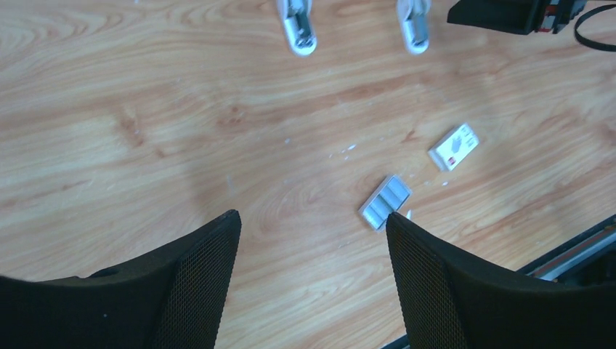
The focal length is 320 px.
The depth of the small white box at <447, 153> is 35.4 cm.
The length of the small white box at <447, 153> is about 5.9 cm.
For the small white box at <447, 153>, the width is 3.3 cm.
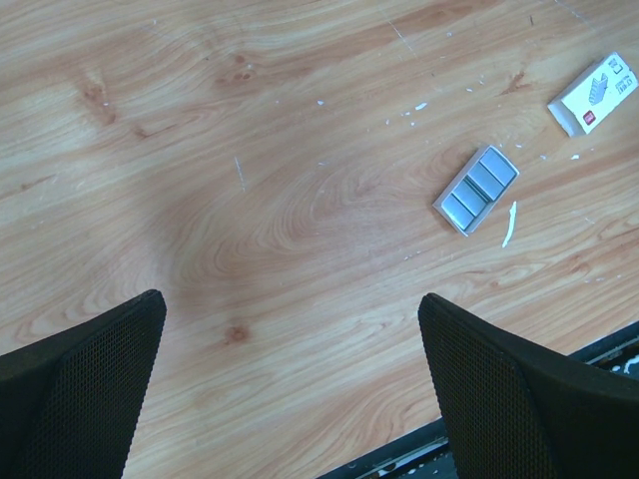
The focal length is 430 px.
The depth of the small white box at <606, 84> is 29.7 cm.
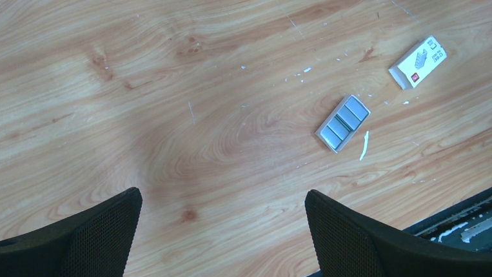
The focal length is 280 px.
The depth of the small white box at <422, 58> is 30.0 cm.
